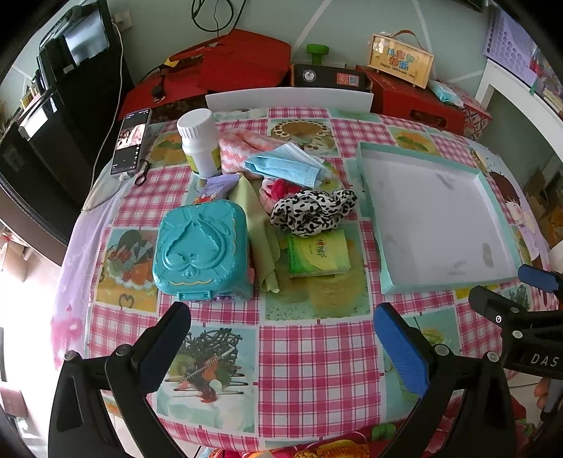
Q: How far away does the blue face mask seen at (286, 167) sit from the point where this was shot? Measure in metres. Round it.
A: 0.22 metres
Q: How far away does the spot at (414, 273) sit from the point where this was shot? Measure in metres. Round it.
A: 0.22 metres
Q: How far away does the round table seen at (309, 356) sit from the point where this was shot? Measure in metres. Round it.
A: 0.19 metres
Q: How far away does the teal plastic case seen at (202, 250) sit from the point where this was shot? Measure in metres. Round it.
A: 0.16 metres
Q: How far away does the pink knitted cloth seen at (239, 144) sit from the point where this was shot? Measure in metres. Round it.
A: 0.26 metres
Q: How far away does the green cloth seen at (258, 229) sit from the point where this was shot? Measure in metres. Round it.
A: 0.23 metres
